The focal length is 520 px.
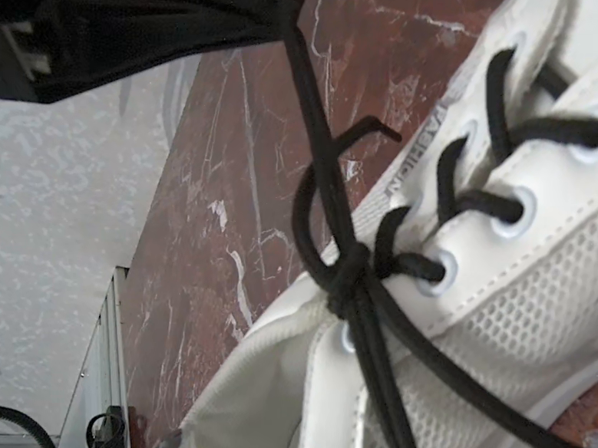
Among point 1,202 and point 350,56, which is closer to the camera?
point 350,56

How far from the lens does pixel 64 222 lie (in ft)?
2.374

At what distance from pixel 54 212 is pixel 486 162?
691mm

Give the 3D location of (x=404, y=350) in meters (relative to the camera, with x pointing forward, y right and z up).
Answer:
(0.094, 0.019, -0.022)

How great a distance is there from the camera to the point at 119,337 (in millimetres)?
661

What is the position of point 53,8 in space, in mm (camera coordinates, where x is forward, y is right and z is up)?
(156, -54, 47)

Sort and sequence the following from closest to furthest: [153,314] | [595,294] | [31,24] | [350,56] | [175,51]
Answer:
[595,294] → [31,24] → [175,51] → [350,56] → [153,314]

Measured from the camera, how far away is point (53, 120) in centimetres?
67.3

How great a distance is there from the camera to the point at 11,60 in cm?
16.5

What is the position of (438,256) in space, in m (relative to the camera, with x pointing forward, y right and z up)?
(0.094, 0.026, -0.006)

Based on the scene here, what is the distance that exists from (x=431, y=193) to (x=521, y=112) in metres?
0.023

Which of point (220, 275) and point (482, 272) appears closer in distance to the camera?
point (482, 272)

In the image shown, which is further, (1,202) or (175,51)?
(1,202)

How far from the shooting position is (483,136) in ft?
0.322

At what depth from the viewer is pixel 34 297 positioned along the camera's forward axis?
760 millimetres

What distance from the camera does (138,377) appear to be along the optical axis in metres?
0.550

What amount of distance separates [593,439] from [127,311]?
0.597m

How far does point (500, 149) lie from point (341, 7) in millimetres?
255

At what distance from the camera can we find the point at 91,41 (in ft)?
0.598

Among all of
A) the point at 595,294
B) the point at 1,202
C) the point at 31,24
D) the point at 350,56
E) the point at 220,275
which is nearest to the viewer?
the point at 595,294

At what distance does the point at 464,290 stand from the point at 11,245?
2.375ft

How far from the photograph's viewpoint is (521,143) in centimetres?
8.9

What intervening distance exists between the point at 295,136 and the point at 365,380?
0.264 meters
